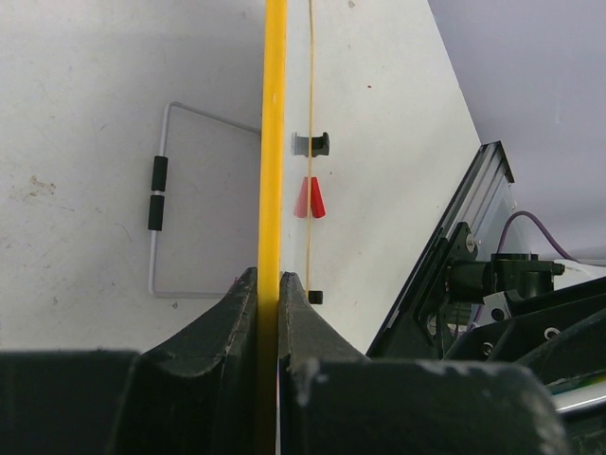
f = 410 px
Where along the depth axis is point column 273, row 160, counting from the camera? Roughly is fine. -> about 117 millimetres
Work out how far point column 310, row 329 is from the camera's viewpoint. Roughly is fine. -> about 89 millimetres
What's the camera's distance to point column 602, row 87? Roughly is fine. -> about 621 millimetres
Depth of point column 478, row 108 from the viewer? Roughly is fine. -> about 738 millimetres
Could you estimate how far point column 215, row 242 is from the camera? Roughly is fine. -> about 346 millimetres
What's the camera's distance to point column 261, row 51? Roughly is fine. -> about 390 millimetres
does point column 459, row 208 exceed 460 millimetres in distance from the camera -> yes
Taking depth into account, what's the distance between point column 215, row 242 and point column 261, row 51? Roughly is fine. -> about 188 millimetres
